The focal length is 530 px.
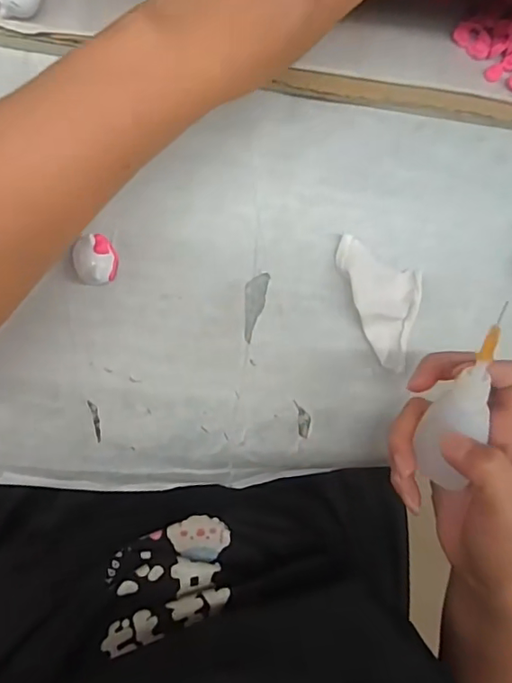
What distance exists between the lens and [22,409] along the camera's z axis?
0.286m

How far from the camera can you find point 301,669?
22.3 centimetres

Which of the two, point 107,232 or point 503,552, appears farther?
point 107,232

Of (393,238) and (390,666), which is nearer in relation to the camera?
(390,666)

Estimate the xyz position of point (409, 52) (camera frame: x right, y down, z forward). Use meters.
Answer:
(0.089, -0.167, 0.309)

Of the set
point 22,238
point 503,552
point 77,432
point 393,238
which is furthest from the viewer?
point 393,238

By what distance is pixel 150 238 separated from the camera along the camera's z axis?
0.295 meters

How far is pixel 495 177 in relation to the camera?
0.337 m

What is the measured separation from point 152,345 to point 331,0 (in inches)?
7.33

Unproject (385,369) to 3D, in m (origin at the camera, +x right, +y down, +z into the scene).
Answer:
(0.078, 0.017, 0.319)

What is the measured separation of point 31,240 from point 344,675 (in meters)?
0.221

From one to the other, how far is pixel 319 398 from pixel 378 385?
37 millimetres

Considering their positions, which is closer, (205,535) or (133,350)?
(133,350)

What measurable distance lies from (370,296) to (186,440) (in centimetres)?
13.5

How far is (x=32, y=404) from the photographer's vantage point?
287mm

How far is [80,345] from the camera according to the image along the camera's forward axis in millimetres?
291

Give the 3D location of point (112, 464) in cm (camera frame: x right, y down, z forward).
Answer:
(-8.0, 6.9, 29.5)

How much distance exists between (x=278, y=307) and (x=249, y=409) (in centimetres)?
6.2

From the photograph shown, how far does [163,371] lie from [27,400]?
74 mm

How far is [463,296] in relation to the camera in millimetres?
333

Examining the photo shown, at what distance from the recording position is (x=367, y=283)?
1.020 ft

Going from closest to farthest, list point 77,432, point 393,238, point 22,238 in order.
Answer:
point 22,238 → point 77,432 → point 393,238

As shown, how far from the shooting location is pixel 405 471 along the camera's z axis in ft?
0.894
